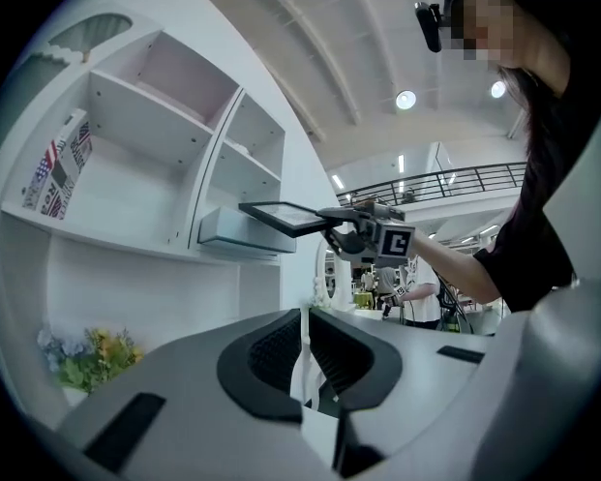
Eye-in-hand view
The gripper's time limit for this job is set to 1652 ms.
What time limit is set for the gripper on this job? 1652 ms
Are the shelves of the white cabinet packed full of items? No, they are mostly empty.
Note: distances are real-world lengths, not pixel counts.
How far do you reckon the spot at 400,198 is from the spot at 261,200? approx. 4.67 m
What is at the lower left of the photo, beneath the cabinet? It is a bunch of blue and yellow flowers with green leaves.
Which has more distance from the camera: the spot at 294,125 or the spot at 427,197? the spot at 427,197
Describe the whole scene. A wide-angle view looks past a gripper in a bright indoor space, with a white shelving unit and flowers on the left. On the right, a person in dark clothing reaches toward a device with a black-and-white square marker. An upper-level railing, ceiling lights and another person can be seen in the background.
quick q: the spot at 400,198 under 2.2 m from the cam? no
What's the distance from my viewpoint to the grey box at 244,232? approx. 0.28 m
